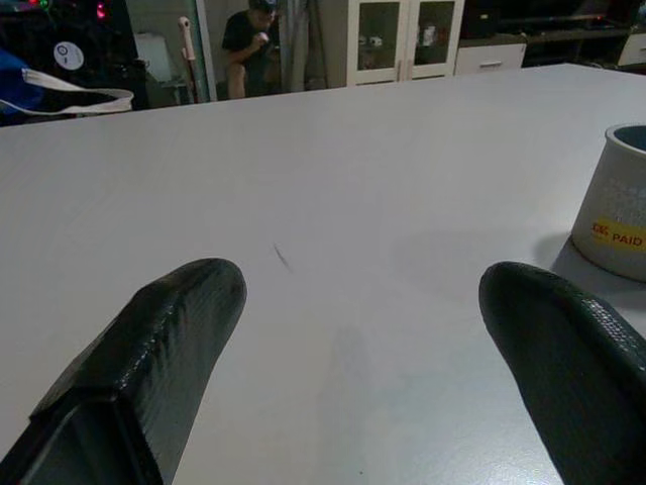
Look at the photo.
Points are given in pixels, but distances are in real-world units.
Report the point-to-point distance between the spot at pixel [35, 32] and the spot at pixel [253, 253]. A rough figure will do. Approximately 33 inches.
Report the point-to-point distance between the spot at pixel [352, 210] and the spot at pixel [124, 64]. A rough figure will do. Approximately 33 inches.
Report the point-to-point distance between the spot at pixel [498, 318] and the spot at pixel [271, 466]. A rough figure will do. Approximately 4 inches.
